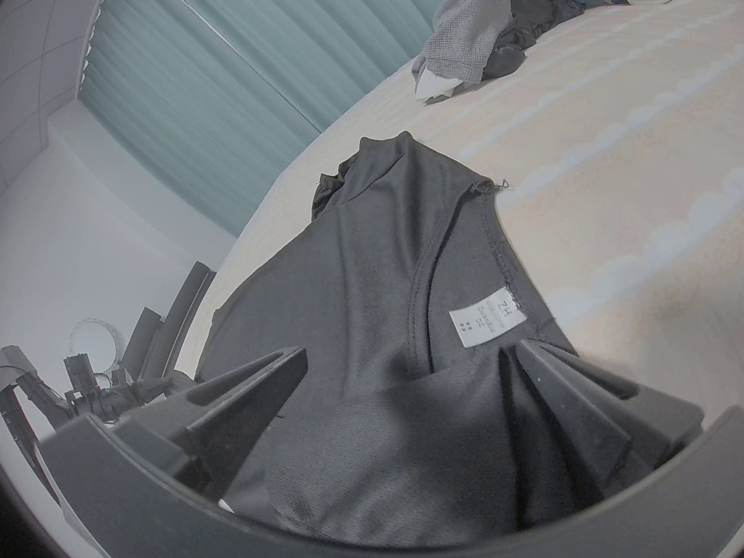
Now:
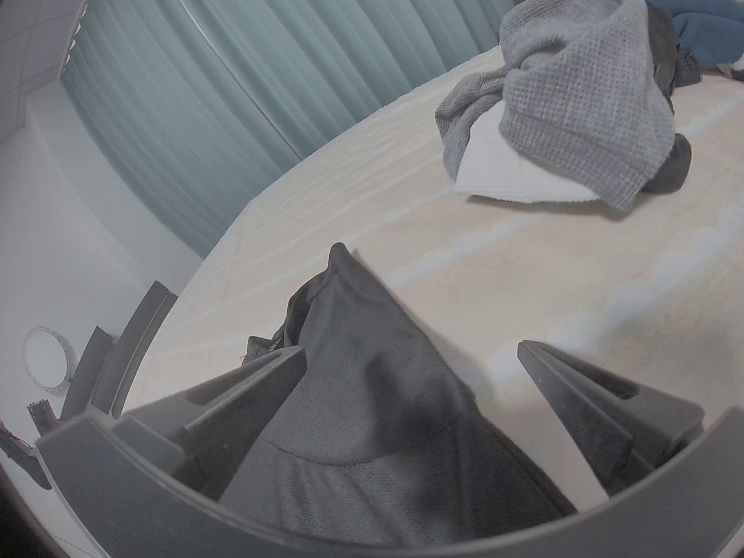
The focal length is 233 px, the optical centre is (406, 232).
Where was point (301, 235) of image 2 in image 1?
[338, 156]
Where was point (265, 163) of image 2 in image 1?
[288, 141]
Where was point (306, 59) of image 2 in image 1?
[314, 45]
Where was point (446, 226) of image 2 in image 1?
[414, 116]
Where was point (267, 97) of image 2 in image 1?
[283, 83]
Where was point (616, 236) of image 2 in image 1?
[475, 94]
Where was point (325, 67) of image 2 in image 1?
[332, 50]
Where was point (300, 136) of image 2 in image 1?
[317, 113]
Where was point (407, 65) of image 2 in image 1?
[403, 39]
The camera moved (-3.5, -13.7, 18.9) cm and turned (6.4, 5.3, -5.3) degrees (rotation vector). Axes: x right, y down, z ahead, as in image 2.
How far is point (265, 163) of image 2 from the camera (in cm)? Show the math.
Match in image 1: (288, 141)
Lens distortion: too large to triangulate
Depth ≈ 136.8 cm
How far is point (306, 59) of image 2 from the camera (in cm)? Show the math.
Match in image 1: (314, 45)
Lens distortion: too large to triangulate
Depth ≈ 101.7 cm
